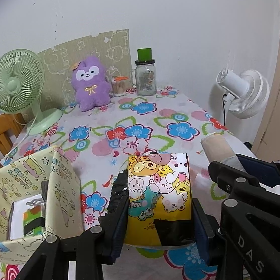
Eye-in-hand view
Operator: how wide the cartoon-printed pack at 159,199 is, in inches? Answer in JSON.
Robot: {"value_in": 1.7}
